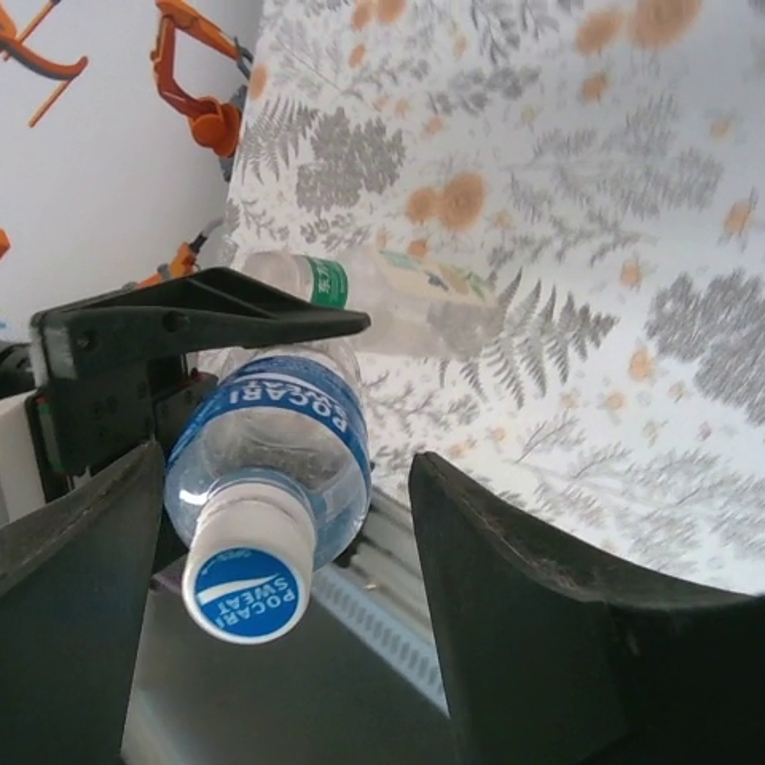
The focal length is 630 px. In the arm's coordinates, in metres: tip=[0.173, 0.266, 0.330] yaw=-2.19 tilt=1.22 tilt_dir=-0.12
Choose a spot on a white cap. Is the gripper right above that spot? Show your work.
White cap: at (246, 585)
Going straight down, the gripper lands at: (752, 452)
Offset right in the picture ≈ -0.002 m
Offset up in the picture ≈ -0.028 m
Picture right, in the arm's axes = (cos(yaw), sin(yaw)) = (cos(-2.19), sin(-2.19)) = (-0.580, -0.814)
Picture up, in the arm's axes = (-sin(yaw), cos(yaw)) = (0.814, -0.580)
Move = offset right × picture right + offset up × picture up = -0.002 × (-0.580, -0.814) + (-0.028) × (0.814, -0.580) = (-0.022, 0.018) m
New position = tip + move = (0.173, 0.266) + (-0.022, 0.018) = (0.151, 0.284) m
Length of the move = √((-0.022)² + 0.018²) = 0.028 m
Lined up (within 0.02 m)? 0.028 ≥ 0.02, so no
